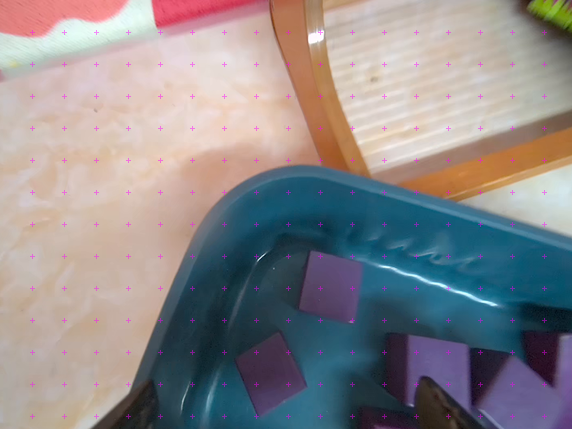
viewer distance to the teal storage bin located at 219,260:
13.4 cm
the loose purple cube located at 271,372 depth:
14.5 cm
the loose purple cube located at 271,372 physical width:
2.9 cm
